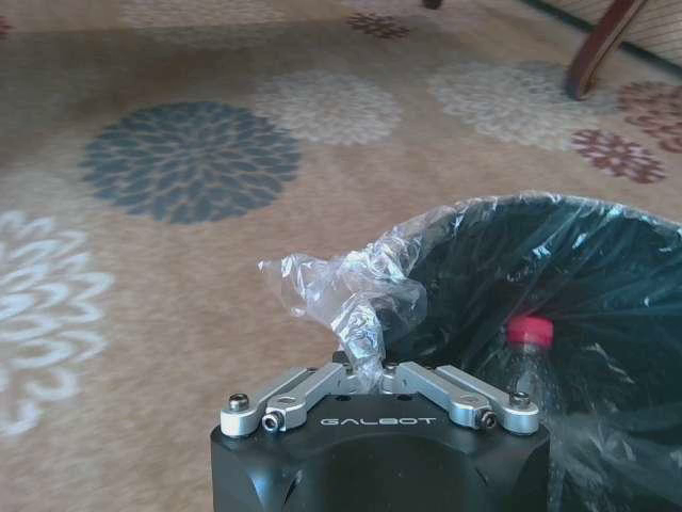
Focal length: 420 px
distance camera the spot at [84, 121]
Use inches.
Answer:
30.7 in or so.
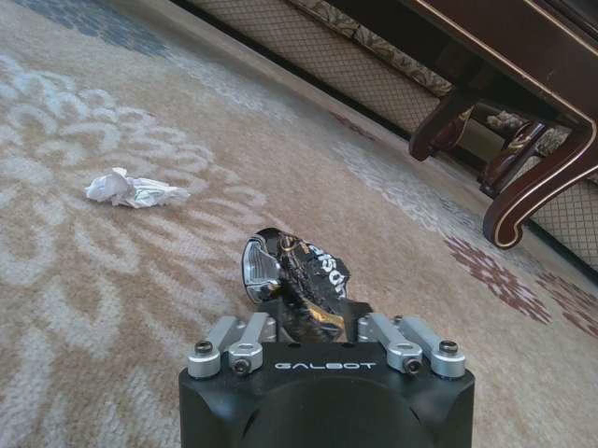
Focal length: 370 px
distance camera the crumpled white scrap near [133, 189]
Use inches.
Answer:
10.4 in or so.
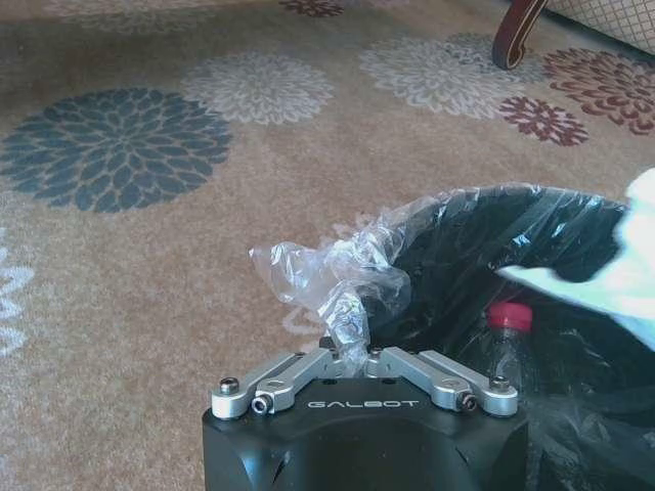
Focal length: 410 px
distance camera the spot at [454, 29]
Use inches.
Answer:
51.6 in or so.
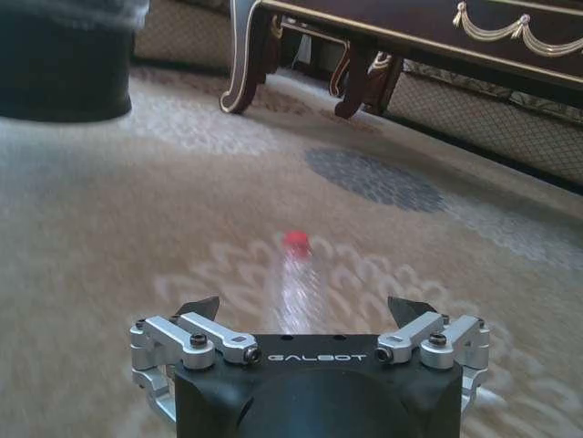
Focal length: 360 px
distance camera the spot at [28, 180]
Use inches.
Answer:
17.8 in or so.
